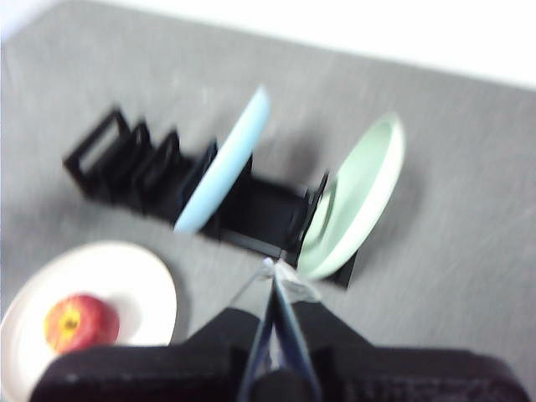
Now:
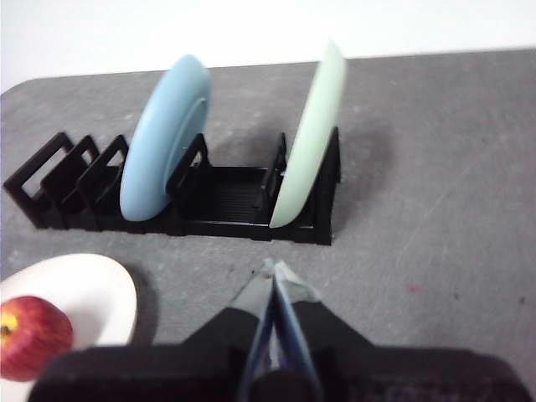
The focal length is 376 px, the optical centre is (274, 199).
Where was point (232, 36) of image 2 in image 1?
[293, 10]
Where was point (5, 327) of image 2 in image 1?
[69, 322]
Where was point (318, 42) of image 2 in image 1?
[380, 38]
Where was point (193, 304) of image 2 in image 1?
hidden
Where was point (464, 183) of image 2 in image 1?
[479, 252]
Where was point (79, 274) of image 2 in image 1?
[126, 263]
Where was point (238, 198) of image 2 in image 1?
[272, 214]
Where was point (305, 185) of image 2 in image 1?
[340, 261]
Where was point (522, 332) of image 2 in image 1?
out of view
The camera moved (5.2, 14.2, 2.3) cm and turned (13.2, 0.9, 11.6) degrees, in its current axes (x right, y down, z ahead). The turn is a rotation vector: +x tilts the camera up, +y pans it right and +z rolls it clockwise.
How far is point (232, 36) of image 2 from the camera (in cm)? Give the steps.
Same point in image 1: (293, 10)
Lens distortion: small
With the camera's turn undone = (293, 10) rotated by (-13.2, -0.9, -11.6) degrees = (259, 109)
Disparity in y = 109 − 36 = 73 px
Pixels from centre = 109 − 199 = -90 px
Depth = (focal length × move down − pixels from centre × move ahead) ÷ disparity = (376 × 14.2 − (-90) × 2.3) ÷ 73 = (5339.2 − (-207)) ÷ 73 = 5546.2 ÷ 73 = 76.0 cm
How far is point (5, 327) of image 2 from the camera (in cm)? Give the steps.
Same point in image 1: (69, 322)
Lens distortion: small
With the camera's turn undone = (69, 322) rotated by (-13.2, -0.9, -11.6) degrees = (77, 476)
Disparity in y = 476 − 327 = 149 px
Pixels from centre = 476 − 199 = 277 px
Depth = (focal length × move down − pixels from centre × move ahead) ÷ disparity = (376 × 14.2 − 277 × 2.3) ÷ 149 = (5339.2 − 637.1) ÷ 149 = 4702.1 ÷ 149 = 31.6 cm
